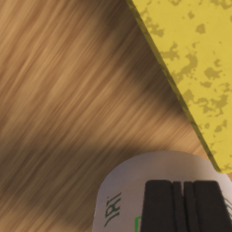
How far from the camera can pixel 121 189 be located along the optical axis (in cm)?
16.9

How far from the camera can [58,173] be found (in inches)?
7.39

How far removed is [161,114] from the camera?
16.9cm

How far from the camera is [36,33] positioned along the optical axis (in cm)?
15.4

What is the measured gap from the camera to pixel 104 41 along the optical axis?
6.06 inches

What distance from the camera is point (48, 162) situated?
0.185m

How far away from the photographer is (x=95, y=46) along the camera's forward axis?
15.5 centimetres
